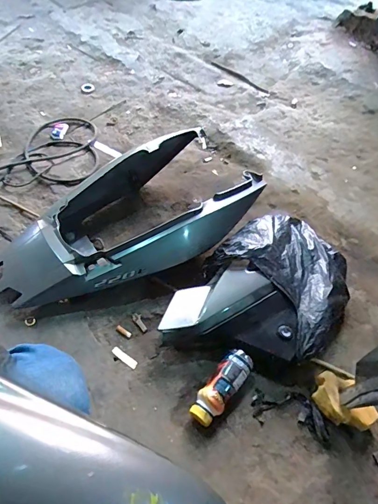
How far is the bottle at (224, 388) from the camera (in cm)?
65.8
